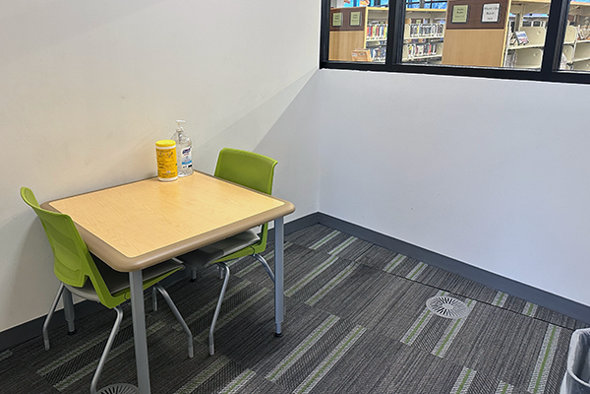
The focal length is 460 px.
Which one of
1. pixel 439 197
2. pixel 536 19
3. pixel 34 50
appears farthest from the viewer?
pixel 439 197

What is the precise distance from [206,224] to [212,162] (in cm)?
104

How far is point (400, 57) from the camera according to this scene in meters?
3.00

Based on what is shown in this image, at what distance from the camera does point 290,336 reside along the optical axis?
2357 mm

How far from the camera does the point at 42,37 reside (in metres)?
2.04

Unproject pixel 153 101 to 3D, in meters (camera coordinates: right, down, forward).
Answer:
(-0.76, -0.51, 2.49)

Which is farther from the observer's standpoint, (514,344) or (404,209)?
(404,209)

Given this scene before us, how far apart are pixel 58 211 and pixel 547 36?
2.51 m

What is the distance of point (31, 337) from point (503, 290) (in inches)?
102

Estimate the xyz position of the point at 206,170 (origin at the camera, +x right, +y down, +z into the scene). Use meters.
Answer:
(-0.54, -0.16, 2.85)

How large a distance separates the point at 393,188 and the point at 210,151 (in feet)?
4.12

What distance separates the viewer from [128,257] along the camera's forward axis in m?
1.62

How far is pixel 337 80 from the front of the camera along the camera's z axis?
10.8 feet

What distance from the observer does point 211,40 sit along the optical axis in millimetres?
2674

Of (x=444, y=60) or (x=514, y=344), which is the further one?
(x=444, y=60)

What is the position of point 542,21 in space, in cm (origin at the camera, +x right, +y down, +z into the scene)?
(127, -90, 238)

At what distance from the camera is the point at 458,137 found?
2.76 metres

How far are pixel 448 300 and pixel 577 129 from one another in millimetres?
1132

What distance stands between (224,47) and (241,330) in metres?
1.62

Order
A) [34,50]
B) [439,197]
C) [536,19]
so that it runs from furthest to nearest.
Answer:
[439,197]
[536,19]
[34,50]

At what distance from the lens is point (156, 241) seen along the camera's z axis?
1.75m

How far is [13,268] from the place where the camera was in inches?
86.4

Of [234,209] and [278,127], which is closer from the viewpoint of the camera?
[234,209]
